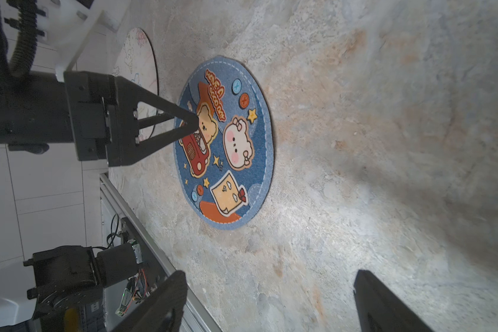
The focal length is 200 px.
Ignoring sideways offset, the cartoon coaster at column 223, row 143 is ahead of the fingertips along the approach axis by 6 inches.
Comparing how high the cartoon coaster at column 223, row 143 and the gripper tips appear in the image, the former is higher.
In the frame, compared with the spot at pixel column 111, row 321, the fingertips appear higher.
